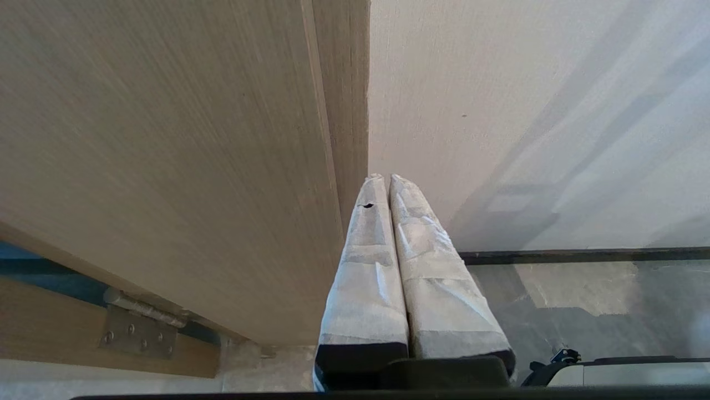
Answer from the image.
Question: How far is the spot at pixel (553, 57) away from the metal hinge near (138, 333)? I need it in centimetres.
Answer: Close to 48.8 centimeters.

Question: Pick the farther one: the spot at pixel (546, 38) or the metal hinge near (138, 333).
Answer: The metal hinge near (138, 333), I'd say.

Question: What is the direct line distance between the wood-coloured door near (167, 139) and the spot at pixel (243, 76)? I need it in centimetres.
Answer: Roughly 5.2 centimeters in a straight line.

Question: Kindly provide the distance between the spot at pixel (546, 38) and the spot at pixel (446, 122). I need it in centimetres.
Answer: They're about 11.5 centimeters apart.

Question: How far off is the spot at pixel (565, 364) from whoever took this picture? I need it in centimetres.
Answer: Roughly 42.9 centimeters.

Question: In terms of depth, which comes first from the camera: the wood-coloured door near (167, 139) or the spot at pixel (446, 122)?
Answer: the wood-coloured door near (167, 139)

